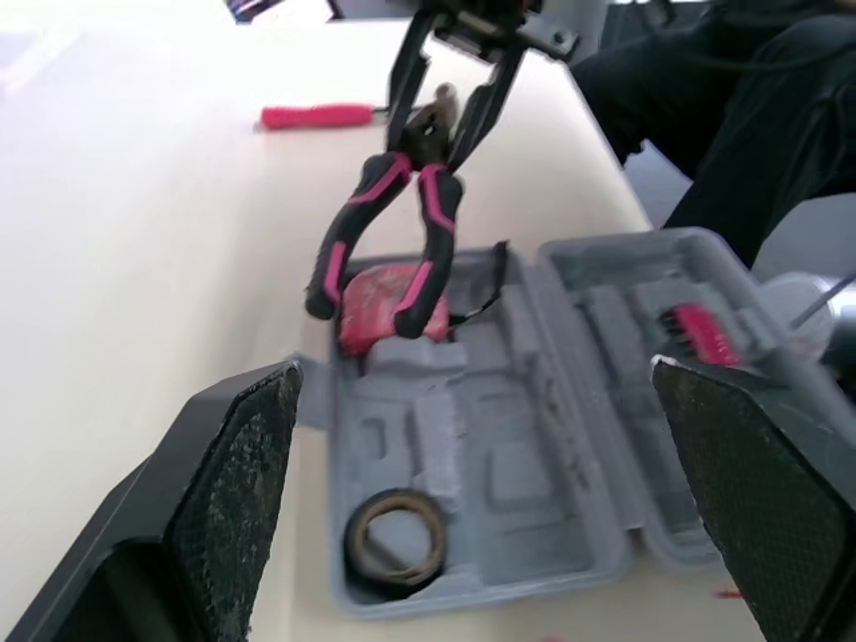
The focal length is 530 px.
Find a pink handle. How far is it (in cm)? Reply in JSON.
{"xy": [325, 114], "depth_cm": 46.8}
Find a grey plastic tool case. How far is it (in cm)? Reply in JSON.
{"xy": [527, 421], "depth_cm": 26.0}
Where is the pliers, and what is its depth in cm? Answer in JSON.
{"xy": [423, 146], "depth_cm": 25.5}
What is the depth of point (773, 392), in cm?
7.3
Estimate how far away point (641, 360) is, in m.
0.271
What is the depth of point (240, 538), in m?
0.070
